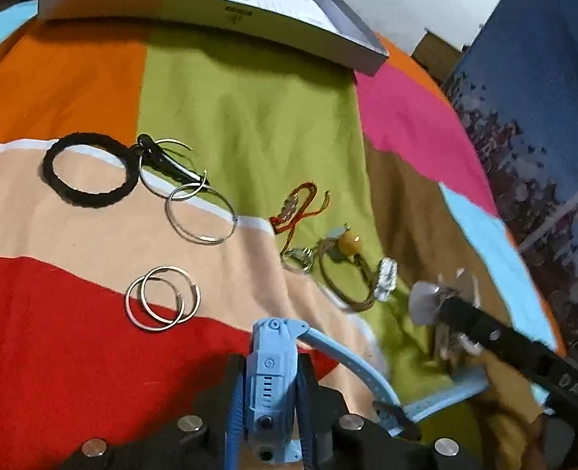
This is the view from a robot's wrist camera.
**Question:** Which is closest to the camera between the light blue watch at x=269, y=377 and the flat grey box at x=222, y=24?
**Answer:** Pretty sure it's the light blue watch.

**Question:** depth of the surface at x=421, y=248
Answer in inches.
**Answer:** Its depth is about 10.3 inches.

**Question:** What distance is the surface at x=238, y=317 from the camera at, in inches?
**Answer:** The depth is 5.9 inches.

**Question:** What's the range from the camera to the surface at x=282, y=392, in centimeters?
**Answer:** I'd estimate 9.3 centimeters.

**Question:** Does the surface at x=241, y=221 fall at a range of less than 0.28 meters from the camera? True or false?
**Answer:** True.

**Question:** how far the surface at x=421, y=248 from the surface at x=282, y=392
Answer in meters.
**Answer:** About 0.211 meters, straight-line.

